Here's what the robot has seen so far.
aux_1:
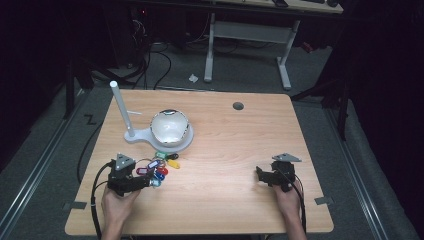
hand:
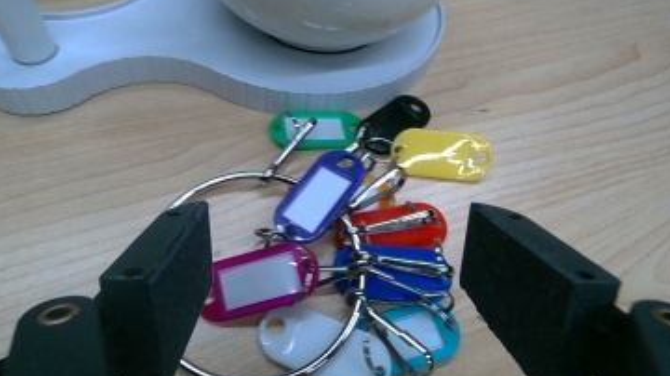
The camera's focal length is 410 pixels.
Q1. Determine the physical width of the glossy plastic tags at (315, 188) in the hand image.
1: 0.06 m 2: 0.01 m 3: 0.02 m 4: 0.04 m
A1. 3

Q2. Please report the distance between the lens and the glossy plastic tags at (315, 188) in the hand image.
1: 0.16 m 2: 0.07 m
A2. 1

